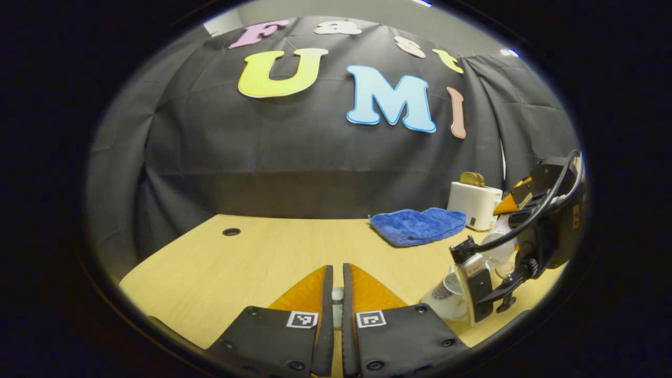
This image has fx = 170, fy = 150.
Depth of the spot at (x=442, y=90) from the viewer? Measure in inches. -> It's about 21.0 inches away.
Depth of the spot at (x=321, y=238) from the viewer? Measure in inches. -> It's about 17.6 inches away.
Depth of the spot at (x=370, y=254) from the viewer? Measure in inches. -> It's about 14.4 inches away.
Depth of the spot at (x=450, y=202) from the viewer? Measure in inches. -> It's about 23.2 inches away.
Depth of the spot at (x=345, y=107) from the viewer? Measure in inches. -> It's about 20.3 inches away.
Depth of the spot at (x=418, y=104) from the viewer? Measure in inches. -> It's about 20.9 inches away.
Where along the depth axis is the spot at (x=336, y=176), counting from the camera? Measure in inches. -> Around 22.0 inches.
